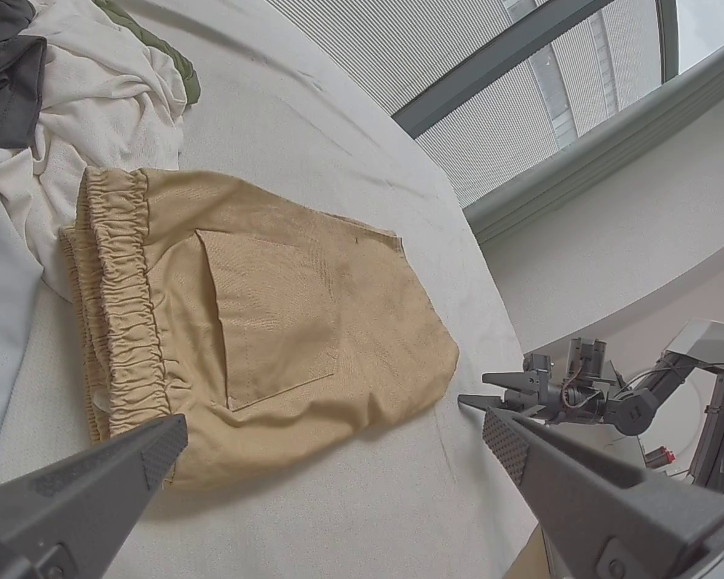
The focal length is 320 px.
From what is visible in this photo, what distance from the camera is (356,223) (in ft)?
1.52

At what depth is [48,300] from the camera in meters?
0.13

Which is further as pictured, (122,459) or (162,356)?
(162,356)

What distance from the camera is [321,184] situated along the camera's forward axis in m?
0.44

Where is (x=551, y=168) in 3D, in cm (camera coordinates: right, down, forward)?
(107.6, -65.2, 158.2)

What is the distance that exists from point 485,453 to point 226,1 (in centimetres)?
97.9

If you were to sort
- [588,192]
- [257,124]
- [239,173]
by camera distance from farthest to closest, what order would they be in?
[588,192] > [257,124] > [239,173]

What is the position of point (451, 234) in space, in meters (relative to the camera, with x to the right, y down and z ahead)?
(0.279, -0.166, 0.969)

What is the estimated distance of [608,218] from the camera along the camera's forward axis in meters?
1.67

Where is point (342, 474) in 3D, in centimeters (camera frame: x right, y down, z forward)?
(-1.4, 16.0, 25.6)

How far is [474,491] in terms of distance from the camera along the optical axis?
1.362 feet

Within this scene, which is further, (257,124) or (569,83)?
(569,83)

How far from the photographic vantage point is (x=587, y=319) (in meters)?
1.70

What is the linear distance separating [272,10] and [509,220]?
5.605 feet

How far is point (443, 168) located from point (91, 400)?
5.648 feet

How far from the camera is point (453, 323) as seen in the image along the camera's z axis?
2.023ft

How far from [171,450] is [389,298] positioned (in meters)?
0.38

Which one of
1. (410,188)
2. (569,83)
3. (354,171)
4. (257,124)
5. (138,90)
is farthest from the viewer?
(569,83)

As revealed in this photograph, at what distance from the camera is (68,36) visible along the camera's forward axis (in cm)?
12.1

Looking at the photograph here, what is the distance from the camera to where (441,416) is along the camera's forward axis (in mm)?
429

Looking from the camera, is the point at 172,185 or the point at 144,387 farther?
the point at 172,185

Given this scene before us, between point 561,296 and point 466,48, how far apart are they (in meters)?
1.47

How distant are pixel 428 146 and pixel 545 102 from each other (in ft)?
2.14
